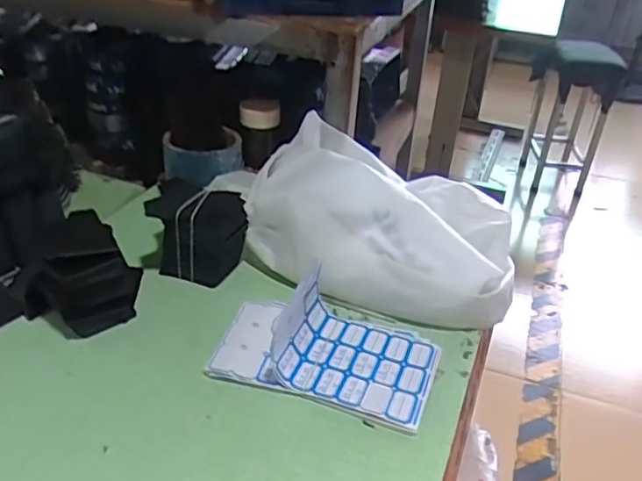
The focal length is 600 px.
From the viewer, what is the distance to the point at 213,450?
51.6 cm

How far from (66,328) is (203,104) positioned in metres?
0.39

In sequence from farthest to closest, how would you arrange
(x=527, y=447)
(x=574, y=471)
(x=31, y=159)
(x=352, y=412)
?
(x=574, y=471), (x=527, y=447), (x=31, y=159), (x=352, y=412)

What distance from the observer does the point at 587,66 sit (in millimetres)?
2305

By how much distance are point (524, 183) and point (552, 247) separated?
56.2cm

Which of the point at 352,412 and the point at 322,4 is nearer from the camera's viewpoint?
the point at 352,412

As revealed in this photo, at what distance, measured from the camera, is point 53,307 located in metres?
0.64

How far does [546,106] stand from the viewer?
2.72m

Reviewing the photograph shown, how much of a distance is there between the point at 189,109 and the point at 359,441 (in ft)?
1.78

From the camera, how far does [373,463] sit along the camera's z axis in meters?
0.52

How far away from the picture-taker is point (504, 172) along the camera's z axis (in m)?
2.78

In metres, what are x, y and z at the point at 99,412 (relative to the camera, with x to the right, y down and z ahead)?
(-0.202, 0.157, 0.542)

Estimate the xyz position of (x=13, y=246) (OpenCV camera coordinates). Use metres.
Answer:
(-0.355, 0.007, 0.687)

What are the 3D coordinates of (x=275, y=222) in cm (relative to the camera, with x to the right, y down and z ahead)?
(-5.4, -2.1, 71.2)

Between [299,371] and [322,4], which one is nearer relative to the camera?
[299,371]

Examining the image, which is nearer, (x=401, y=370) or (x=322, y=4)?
(x=401, y=370)

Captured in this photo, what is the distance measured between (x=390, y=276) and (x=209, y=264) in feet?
0.69

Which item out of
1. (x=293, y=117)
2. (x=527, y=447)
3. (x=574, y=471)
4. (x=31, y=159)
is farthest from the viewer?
(x=574, y=471)

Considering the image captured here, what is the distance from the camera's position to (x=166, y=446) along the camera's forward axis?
51.6 cm

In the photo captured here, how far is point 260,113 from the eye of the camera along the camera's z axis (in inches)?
33.04

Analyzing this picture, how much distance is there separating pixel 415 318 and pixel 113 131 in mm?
557

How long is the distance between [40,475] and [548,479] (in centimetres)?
122.9

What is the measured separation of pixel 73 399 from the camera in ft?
1.80
